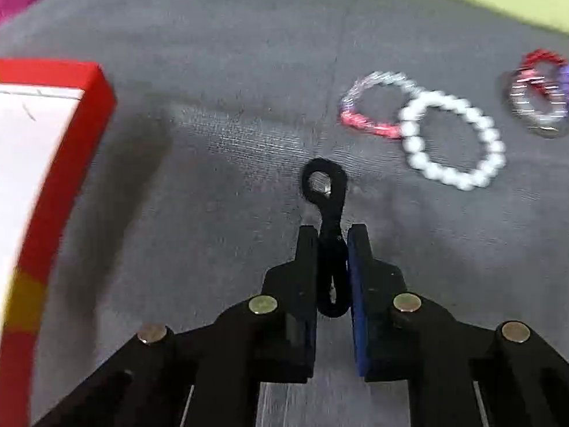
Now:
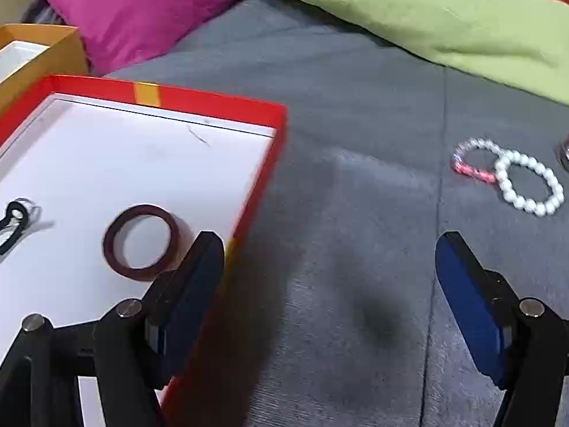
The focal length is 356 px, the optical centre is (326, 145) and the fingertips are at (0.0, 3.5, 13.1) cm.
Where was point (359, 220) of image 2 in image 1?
[194, 203]
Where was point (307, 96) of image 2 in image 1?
[159, 33]
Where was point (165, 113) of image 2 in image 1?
[4, 88]
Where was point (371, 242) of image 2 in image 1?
[206, 234]
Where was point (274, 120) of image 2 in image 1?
[94, 80]
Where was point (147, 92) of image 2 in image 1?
out of view
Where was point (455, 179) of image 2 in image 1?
[341, 135]
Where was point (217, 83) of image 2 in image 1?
[62, 34]
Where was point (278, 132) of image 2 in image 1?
[87, 98]
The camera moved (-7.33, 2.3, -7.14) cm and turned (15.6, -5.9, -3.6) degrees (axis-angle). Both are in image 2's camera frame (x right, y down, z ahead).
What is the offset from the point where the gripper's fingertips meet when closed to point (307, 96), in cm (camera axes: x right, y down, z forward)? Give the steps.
Match in image 1: (159, 33)
Lens distortion: too large to triangulate
Depth ≈ 32.7 cm
Right of the camera = (x - centre x) × depth / focal length = (307 - 326) × 32.7 / 356 = -1.7 cm
Down from the camera = (y - centre y) × depth / focal length = (96 - 145) × 32.7 / 356 = -4.5 cm
Offset = (right, down, depth) - fingertips = (-1.7, -4.5, 32.7) - (0.0, 3.5, 13.1) = (-1.7, -8.0, 19.6) cm
Between the fingers? no
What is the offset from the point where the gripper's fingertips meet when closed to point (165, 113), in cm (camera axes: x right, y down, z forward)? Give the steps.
Match in image 1: (4, 88)
Lens distortion: too large to triangulate
Depth ≈ 27.0 cm
Right of the camera ≈ -13.3 cm
Down from the camera ≈ -2.6 cm
Offset = (right, down, depth) - fingertips = (-13.3, -2.6, 27.0) - (0.0, 3.5, 13.1) = (-13.3, -6.1, 13.9) cm
Between the fingers? no
